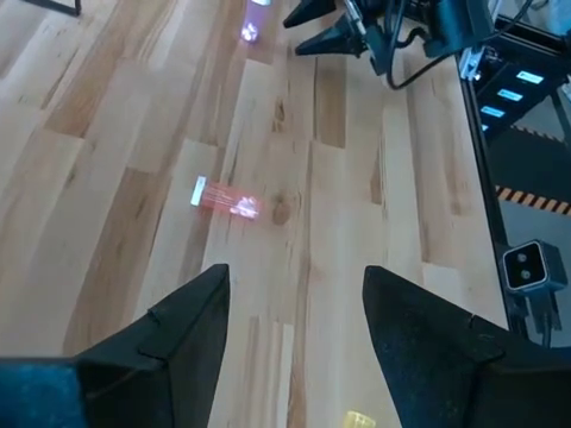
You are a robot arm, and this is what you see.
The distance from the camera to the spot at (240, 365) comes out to 30.4 centimetres.
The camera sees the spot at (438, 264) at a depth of 41.0 centimetres.
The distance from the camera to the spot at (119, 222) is 32.6 centimetres.
